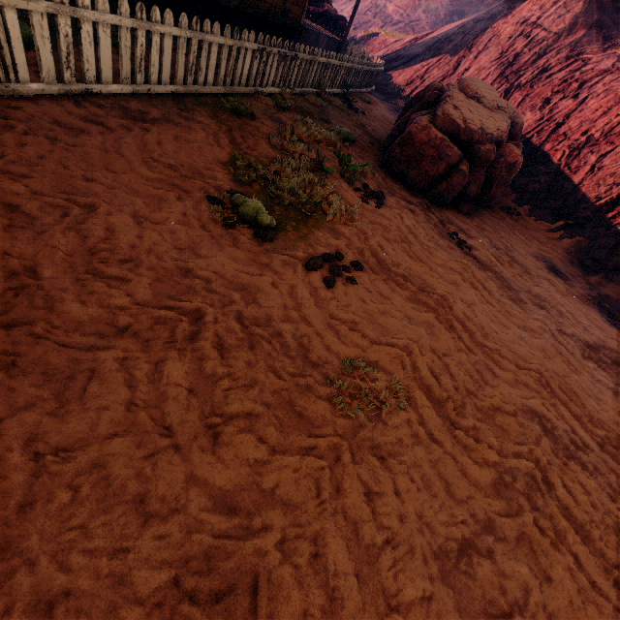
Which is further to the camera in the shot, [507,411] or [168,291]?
[507,411]

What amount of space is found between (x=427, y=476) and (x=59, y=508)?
2.15 metres

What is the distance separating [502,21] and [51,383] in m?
19.6

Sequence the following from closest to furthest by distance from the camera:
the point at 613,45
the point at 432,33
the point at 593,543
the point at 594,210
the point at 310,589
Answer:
the point at 310,589, the point at 593,543, the point at 594,210, the point at 613,45, the point at 432,33

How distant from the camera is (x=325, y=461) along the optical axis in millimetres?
1993

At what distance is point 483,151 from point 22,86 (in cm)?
703

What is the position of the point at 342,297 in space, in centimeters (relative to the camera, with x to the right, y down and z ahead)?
(33, -12, 316)

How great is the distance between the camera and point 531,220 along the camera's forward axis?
844cm

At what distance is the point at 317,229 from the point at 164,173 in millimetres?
1832

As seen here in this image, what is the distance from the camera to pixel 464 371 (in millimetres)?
3143

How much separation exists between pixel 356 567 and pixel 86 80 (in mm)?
5621

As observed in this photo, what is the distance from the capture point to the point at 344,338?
111 inches

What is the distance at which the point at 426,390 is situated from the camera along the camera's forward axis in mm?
2787

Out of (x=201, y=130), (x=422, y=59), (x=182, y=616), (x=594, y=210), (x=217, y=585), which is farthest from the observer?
(x=422, y=59)

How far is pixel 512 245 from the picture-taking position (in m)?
6.75

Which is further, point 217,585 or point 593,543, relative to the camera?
point 593,543

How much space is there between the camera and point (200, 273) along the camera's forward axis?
2.60 meters

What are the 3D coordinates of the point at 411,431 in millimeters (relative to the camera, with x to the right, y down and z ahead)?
(786, 944, 2408)

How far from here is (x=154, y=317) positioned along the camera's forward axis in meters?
2.19

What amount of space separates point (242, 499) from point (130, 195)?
2.85 metres

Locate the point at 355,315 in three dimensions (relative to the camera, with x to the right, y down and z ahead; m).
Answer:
(0.45, 0.05, 3.08)

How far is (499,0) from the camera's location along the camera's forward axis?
33719mm

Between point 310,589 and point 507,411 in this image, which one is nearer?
point 310,589
